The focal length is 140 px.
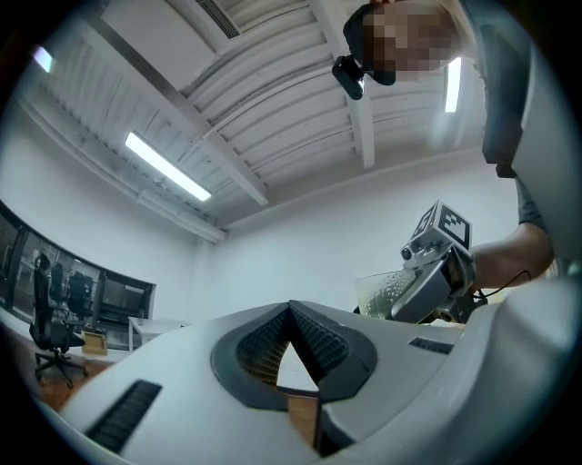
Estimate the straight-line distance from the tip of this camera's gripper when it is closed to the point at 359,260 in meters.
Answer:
1.47

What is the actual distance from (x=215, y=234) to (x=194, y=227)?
1.387ft

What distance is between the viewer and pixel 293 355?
1.21 metres

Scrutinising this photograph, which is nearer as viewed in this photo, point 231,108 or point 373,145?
point 231,108

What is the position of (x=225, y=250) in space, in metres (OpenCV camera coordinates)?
(-1.231, 0.376, 2.434)

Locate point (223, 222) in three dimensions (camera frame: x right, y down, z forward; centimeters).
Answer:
(-132.7, -14.8, 255.6)

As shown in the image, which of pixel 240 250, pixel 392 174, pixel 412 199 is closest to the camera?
pixel 412 199

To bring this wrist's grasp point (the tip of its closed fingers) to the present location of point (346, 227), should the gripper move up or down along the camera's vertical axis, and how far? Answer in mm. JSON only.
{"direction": "up", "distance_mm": 88}

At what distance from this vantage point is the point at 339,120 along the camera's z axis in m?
1.31

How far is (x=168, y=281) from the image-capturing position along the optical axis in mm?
1844

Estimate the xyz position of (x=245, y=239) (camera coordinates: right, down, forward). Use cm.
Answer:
(-77.9, 15.4, 229.2)

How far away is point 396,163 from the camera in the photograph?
4.635ft

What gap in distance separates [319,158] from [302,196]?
59.4 centimetres

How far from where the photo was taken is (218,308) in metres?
1.98

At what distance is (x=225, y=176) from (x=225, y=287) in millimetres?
1758

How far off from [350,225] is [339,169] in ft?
2.81

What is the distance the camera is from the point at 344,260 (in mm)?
1435

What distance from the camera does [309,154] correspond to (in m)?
1.70

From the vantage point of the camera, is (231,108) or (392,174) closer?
(231,108)

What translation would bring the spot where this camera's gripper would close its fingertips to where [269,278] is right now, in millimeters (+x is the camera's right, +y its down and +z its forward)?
(-286, 595, 1667)

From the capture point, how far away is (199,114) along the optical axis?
107.5 cm

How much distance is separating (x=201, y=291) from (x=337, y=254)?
2.41 m

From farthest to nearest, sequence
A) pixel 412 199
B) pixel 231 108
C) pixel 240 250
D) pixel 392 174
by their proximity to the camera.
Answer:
pixel 240 250
pixel 392 174
pixel 412 199
pixel 231 108

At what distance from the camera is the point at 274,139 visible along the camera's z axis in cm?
148.6

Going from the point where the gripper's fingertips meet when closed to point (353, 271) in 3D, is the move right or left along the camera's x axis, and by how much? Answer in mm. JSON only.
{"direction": "right", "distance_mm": 659}

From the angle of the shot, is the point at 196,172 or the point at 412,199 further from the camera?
the point at 196,172

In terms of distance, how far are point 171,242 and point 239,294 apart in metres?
1.68
